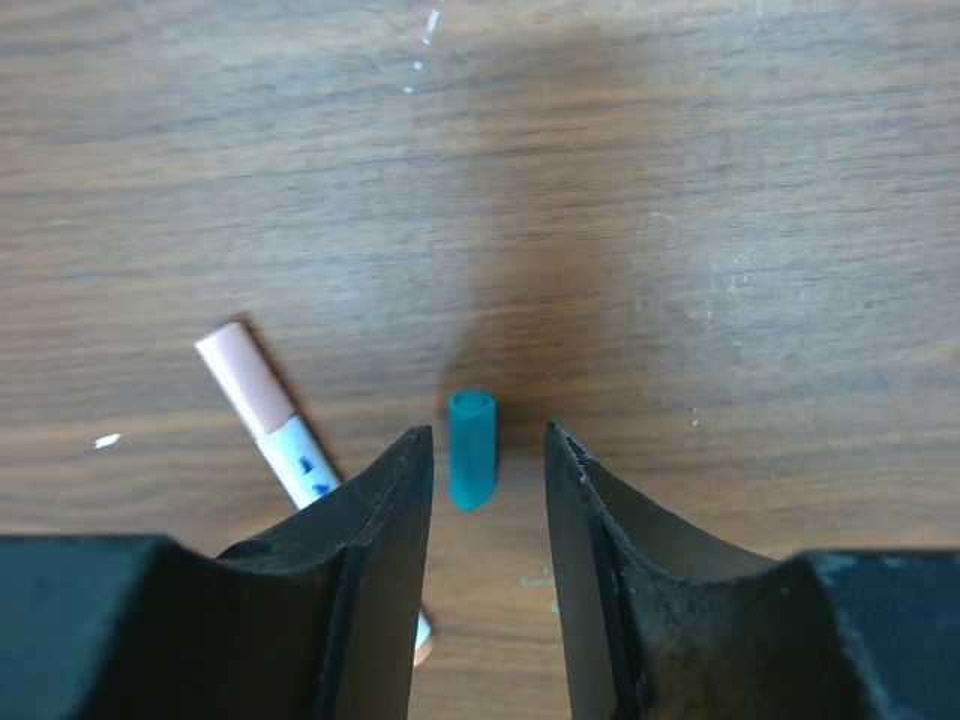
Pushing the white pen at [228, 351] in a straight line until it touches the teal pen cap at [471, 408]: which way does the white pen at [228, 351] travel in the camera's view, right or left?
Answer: Right.
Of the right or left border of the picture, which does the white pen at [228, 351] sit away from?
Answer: Right.
